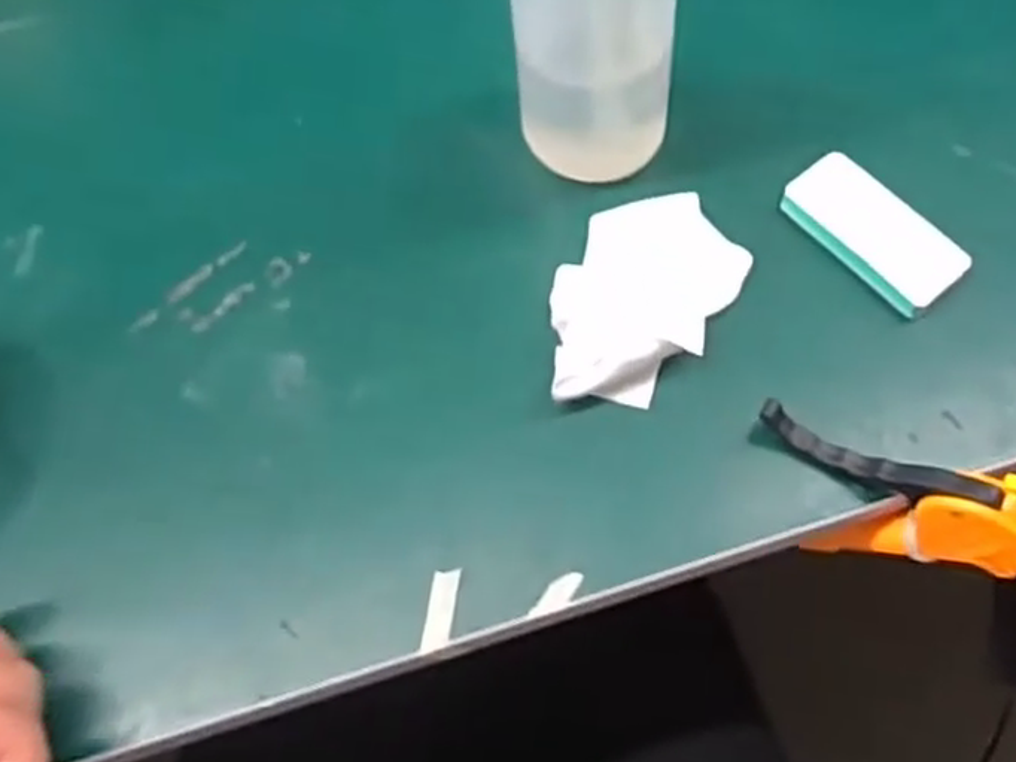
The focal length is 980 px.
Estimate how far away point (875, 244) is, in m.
0.492
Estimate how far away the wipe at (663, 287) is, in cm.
46.7
